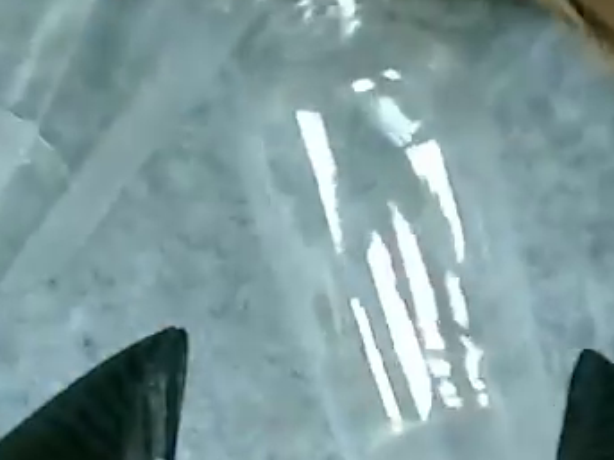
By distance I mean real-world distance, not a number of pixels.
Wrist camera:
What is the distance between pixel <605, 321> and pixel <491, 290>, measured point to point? 2.5 cm
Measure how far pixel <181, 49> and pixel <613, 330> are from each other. 10.5 cm
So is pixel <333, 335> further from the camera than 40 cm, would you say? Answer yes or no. No
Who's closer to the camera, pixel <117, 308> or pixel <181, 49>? Pixel <181, 49>
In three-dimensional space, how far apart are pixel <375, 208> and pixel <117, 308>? 5.9 cm
